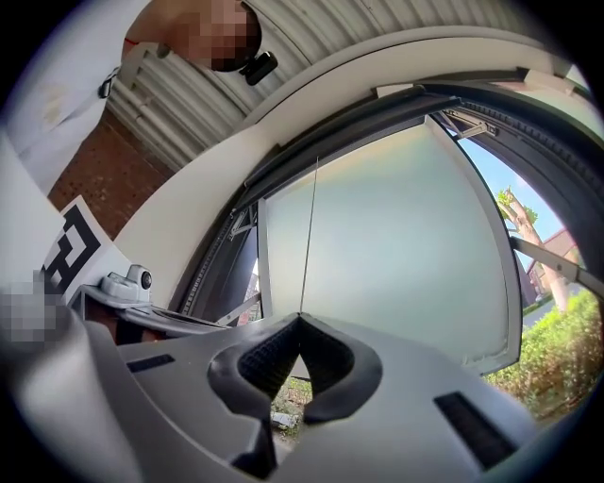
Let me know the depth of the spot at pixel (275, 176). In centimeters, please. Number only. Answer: 56.8
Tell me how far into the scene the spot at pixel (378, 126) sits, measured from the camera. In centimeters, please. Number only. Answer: 37.3
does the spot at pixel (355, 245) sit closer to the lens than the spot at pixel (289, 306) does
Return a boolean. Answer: True
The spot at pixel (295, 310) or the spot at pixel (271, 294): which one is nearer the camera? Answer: spot at pixel (295, 310)
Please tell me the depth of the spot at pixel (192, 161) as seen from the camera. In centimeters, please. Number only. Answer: 47.8
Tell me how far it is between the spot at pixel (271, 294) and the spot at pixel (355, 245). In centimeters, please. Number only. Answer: 37.5
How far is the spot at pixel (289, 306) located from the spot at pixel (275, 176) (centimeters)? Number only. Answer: 51.9
